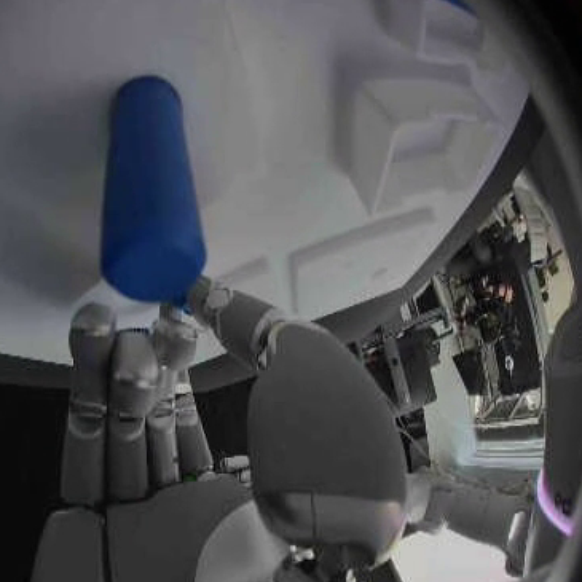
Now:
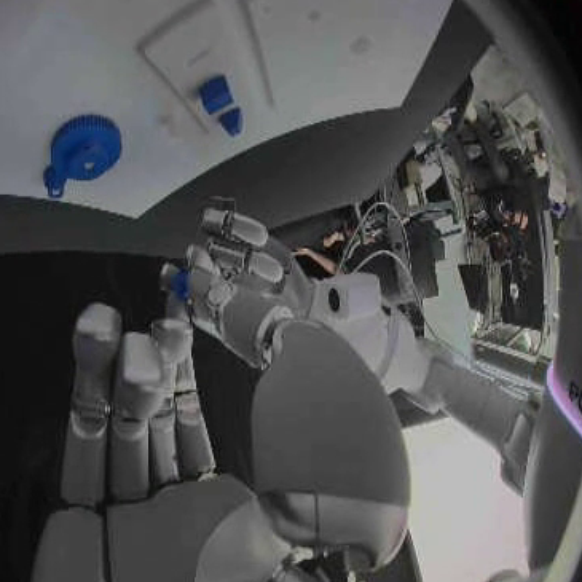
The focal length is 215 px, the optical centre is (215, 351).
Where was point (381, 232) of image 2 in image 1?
[378, 349]
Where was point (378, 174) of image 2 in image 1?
[378, 321]
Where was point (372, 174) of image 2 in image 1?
[372, 324]
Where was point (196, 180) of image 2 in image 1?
[220, 356]
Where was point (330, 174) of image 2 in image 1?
[336, 334]
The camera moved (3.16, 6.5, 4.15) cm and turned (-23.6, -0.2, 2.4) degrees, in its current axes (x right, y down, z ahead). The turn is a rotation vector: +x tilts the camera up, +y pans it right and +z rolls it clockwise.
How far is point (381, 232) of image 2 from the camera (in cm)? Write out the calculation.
Same point in image 1: (378, 349)
Lens distortion: too large to triangulate
Depth ≈ 92.8 cm
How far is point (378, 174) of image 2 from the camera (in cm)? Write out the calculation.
Same point in image 1: (378, 321)
Lens distortion: too large to triangulate
Depth ≈ 30.9 cm
